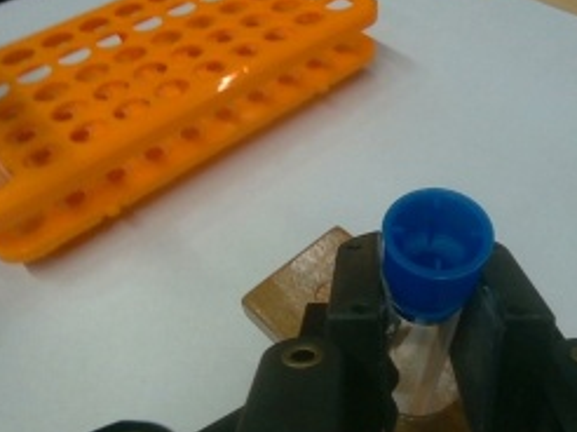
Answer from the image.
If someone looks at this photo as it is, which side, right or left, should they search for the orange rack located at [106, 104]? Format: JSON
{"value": "left"}
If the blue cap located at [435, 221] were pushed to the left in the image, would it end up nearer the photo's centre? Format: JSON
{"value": "yes"}
